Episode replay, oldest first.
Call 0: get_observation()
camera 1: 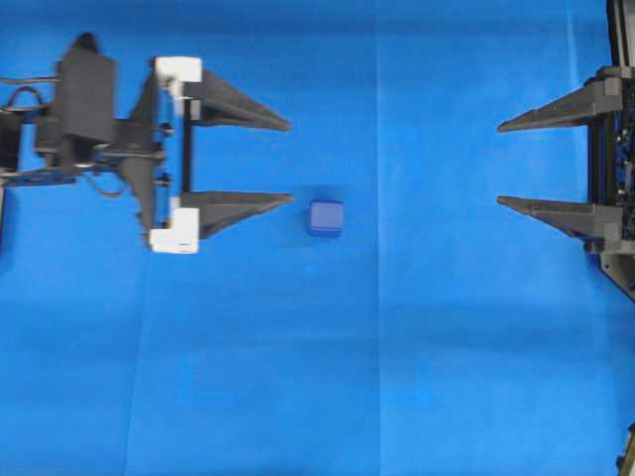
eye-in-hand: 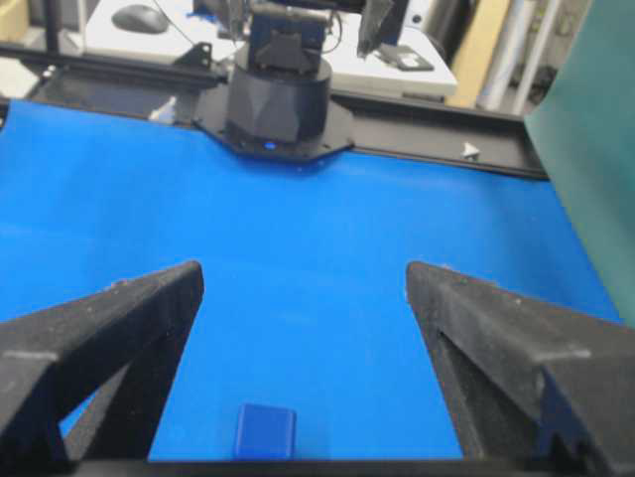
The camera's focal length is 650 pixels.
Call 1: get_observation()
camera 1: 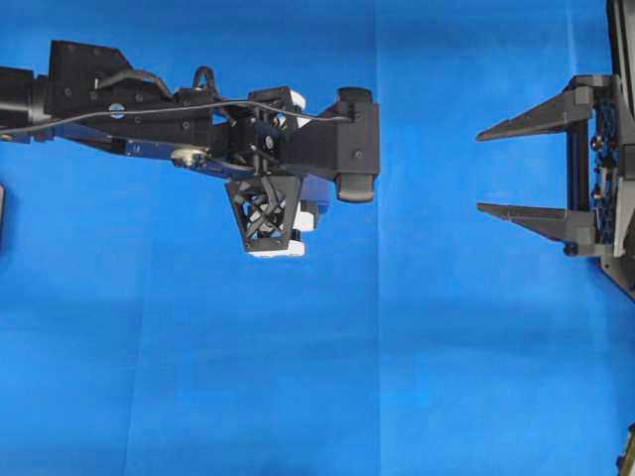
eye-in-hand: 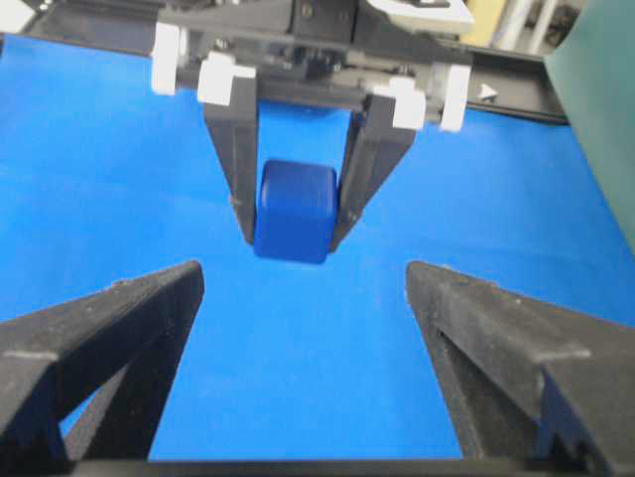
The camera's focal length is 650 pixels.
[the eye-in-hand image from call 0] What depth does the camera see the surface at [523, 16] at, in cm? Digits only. 212.9
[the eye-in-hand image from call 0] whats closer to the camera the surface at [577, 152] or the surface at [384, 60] surface at [577, 152]
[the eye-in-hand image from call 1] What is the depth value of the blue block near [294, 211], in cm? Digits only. 25.5
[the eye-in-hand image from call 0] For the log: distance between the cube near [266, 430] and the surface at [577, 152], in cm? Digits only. 53.7
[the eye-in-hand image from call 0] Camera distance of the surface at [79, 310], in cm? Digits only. 10.1
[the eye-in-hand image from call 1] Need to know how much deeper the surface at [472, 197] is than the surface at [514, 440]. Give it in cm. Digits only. 53.6
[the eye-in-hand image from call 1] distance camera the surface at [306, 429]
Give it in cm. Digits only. 42.5
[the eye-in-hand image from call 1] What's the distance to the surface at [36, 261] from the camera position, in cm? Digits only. 48.6
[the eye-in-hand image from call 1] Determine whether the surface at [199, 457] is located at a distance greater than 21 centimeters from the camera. yes
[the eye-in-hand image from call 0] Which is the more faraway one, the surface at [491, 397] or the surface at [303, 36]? surface at [303, 36]
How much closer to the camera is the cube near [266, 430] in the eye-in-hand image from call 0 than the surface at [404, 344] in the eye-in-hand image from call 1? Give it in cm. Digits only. 7.3
